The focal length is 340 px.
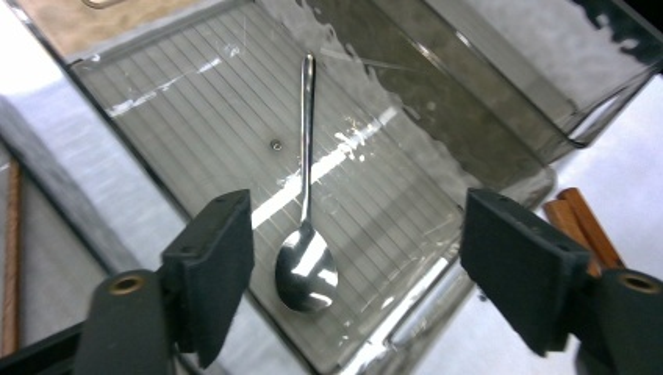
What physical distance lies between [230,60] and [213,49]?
0.02m

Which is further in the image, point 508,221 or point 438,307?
point 438,307

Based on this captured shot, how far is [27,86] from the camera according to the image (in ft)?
0.69

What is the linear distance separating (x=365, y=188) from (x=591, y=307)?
6.84 inches

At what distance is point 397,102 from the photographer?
248 millimetres

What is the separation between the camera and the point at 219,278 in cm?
7.5

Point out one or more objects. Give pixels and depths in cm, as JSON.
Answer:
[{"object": "spoon", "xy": [307, 235], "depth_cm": 20.2}]

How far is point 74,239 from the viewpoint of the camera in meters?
0.18

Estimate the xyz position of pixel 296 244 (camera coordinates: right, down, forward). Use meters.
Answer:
(-0.020, 0.033, 0.197)

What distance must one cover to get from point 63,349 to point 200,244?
0.092 ft

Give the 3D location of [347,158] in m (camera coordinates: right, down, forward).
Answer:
(0.012, -0.021, 0.239)

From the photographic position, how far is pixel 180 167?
0.21m

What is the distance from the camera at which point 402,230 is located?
0.747 feet

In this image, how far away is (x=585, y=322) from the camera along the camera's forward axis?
0.06m

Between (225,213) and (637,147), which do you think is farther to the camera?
(637,147)

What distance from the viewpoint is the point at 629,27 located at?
25.3cm

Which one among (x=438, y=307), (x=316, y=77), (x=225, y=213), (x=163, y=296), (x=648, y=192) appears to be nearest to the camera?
(x=163, y=296)

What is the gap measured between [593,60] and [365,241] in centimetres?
25.0
